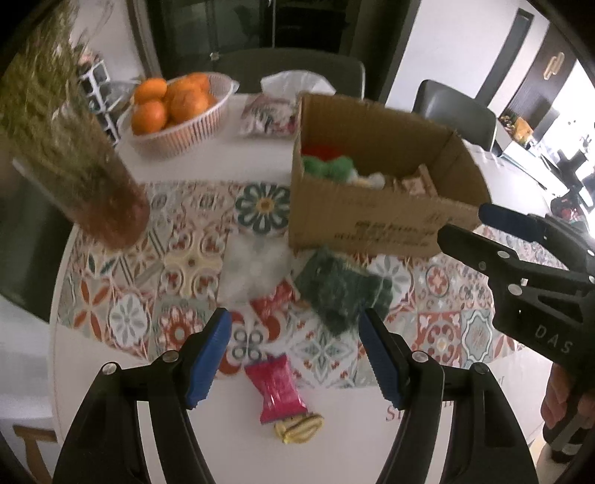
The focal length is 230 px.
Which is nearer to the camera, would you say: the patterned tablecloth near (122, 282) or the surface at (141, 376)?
the surface at (141, 376)
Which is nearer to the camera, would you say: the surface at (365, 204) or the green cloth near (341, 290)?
the surface at (365, 204)
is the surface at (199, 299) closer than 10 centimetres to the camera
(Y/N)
N
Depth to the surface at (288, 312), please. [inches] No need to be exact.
approximately 11 inches
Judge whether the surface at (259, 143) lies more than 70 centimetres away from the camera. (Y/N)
N
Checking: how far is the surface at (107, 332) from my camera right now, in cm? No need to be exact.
approximately 24 centimetres
